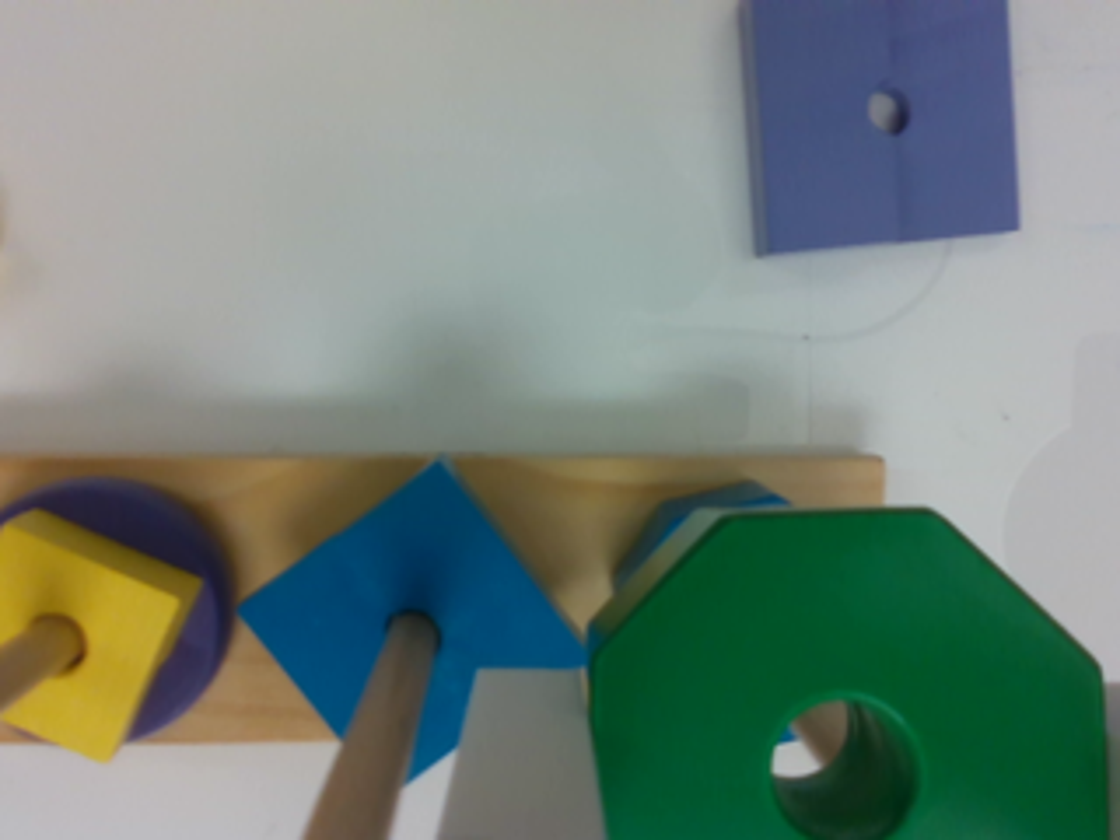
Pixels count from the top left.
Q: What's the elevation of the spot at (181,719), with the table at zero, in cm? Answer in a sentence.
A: Its height is 2.1 cm.
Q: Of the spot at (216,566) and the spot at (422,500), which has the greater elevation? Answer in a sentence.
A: The spot at (422,500) is higher.
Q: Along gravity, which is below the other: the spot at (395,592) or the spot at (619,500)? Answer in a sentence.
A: It's the spot at (619,500).
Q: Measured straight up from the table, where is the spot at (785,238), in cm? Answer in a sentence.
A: Its height is 1.8 cm.
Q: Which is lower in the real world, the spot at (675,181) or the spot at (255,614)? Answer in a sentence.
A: The spot at (675,181) is lower.
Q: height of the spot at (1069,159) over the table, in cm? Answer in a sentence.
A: It's 0.0 cm up.
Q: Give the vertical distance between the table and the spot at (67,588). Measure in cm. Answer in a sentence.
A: It's 5.9 cm up.
